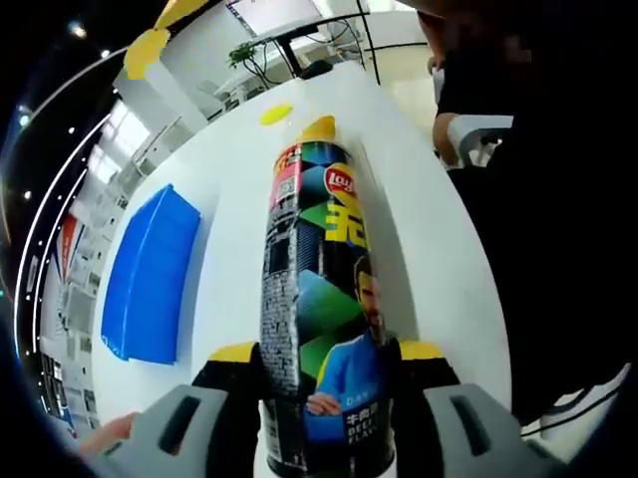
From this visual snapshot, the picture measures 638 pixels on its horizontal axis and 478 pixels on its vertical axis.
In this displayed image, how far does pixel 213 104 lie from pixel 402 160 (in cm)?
488.8

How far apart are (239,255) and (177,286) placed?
104 mm

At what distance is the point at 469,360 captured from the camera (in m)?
0.097

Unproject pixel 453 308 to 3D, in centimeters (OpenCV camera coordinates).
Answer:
(8.4, 4.4, 11.8)

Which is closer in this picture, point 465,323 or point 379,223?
point 465,323

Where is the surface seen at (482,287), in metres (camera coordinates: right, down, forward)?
(0.109, 0.032, 0.115)

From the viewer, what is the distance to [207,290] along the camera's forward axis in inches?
7.97

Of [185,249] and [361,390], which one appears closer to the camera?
[361,390]

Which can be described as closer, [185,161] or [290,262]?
[290,262]

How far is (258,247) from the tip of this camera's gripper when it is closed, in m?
0.112

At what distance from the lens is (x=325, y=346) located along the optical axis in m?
0.075

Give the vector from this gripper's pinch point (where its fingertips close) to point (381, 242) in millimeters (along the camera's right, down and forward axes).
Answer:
(45, -50, 36)

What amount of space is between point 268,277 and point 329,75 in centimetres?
53.5

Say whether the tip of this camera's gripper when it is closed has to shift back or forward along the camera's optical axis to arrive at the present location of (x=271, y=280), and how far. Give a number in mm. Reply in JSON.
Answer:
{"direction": "back", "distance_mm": 24}

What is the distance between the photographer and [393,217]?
167mm

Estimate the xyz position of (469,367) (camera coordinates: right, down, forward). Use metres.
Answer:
(0.091, 0.081, 0.094)

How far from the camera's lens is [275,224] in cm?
11.5

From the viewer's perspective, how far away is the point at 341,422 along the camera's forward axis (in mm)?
58

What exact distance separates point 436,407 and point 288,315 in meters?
0.070

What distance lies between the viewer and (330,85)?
364mm

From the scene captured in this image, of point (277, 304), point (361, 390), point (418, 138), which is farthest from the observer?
point (418, 138)

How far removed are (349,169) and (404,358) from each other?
0.119m

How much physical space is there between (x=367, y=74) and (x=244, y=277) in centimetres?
45.7

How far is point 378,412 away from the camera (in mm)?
66

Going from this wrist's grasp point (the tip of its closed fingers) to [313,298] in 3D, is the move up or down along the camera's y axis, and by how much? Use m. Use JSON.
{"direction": "up", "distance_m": 0.026}

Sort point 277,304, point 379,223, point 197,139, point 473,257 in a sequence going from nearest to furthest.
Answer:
1. point 277,304
2. point 473,257
3. point 379,223
4. point 197,139

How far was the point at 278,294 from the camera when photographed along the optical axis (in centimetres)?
9.4
